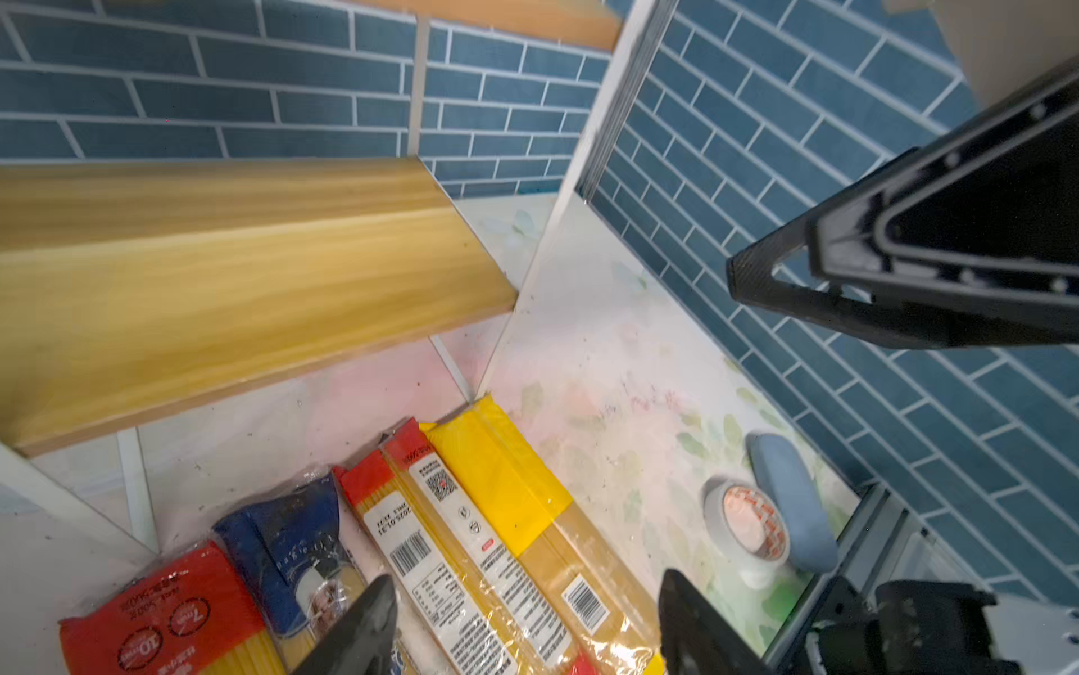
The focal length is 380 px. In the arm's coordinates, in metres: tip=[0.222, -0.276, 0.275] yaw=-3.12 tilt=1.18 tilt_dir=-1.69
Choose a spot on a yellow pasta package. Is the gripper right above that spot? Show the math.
Yellow pasta package: pixel (601, 601)
Spot straight below the gripper: (417, 653)
Gap right in the picture ≈ 0.154 m
Gap up in the picture ≈ 0.038 m
Picture right, in the arm's axes = (cos(yaw), sin(yaw)) = (cos(-3.12), sin(-3.12)) = (-1.000, -0.022)
Picture up, in the arm's axes = (-sin(yaw), cos(yaw)) = (0.022, -1.000)
Move = gap right × picture right + gap up × picture up = 0.154 × (-1.000, -0.022) + 0.038 × (0.022, -1.000) = (-0.153, -0.041) m
Target = tip + move = (0.222, -0.276) + (-0.153, -0.041) = (0.069, -0.317) m
Distance to move = √((-0.153)² + (-0.041)²) = 0.158 m
Lined up (within 0.02 m)? 0.158 ≥ 0.02, so no
